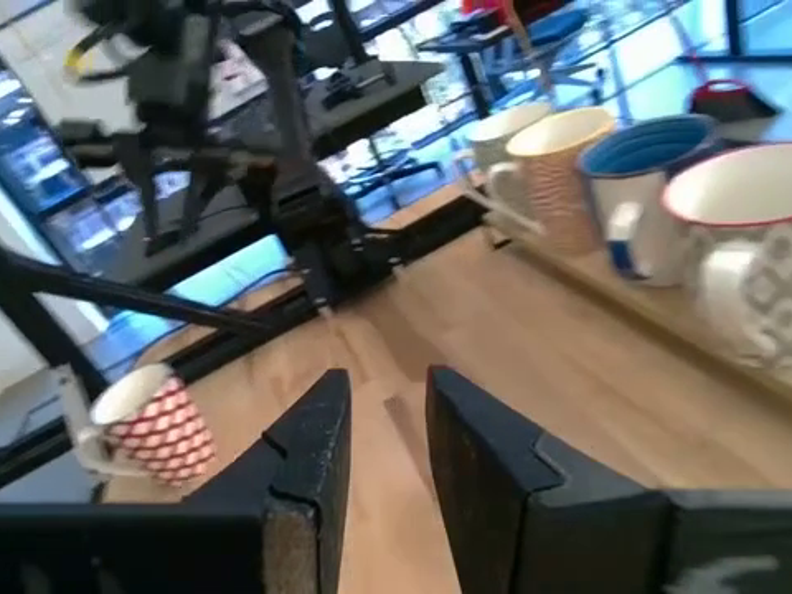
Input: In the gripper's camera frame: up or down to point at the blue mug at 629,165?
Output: up
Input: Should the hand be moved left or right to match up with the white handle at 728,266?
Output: right
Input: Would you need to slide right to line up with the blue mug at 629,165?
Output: yes
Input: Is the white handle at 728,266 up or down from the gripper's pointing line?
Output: down
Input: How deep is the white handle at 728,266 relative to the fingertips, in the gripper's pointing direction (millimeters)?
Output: 150 millimeters
